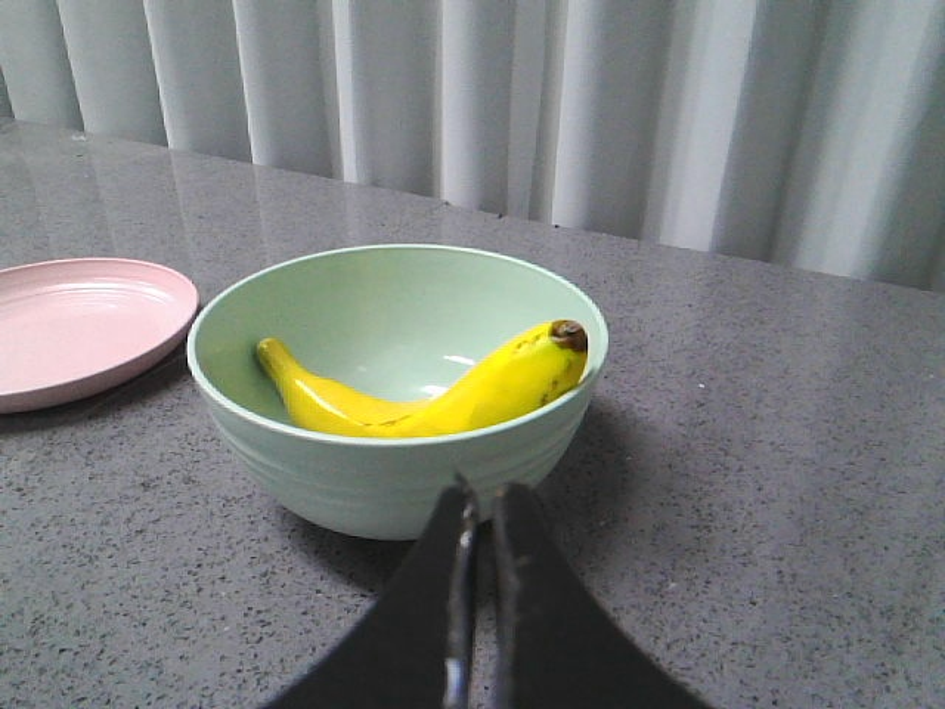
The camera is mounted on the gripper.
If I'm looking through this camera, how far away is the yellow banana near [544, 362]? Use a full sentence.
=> The yellow banana near [544, 362] sits 29.5 centimeters from the camera.
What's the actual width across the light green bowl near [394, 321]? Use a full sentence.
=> Width-wise, the light green bowl near [394, 321] comes in at 15.7 centimeters.
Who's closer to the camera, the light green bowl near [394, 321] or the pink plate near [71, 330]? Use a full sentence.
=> Comparing the light green bowl near [394, 321] and the pink plate near [71, 330], the smaller distance from the camera belongs to the light green bowl.
